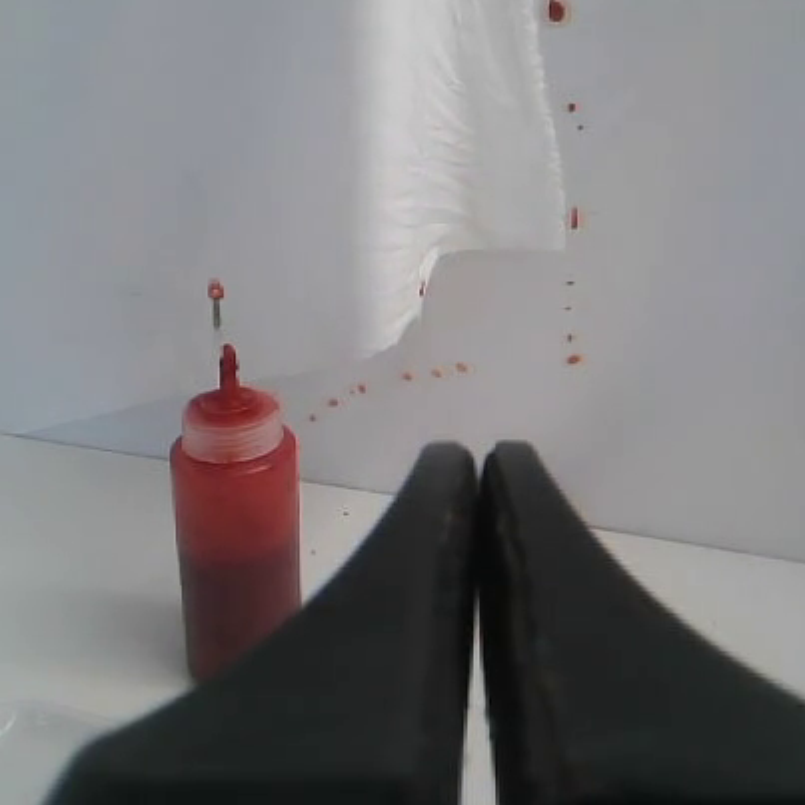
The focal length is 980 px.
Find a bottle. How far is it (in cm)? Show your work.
Location: (234, 540)
Opposite edges: (175, 514), (299, 513)
Size in pixels = √((299 − 175)² + (514 − 513)²) = 124 px
Actual size ≈ 6.9 cm
Depth = focal length × actual size ÷ size in pixels = 980 × 6.9 ÷ 124 = 54.5 cm
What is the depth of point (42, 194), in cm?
74.8
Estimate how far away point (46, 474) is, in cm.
80.4
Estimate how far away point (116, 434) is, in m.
0.830
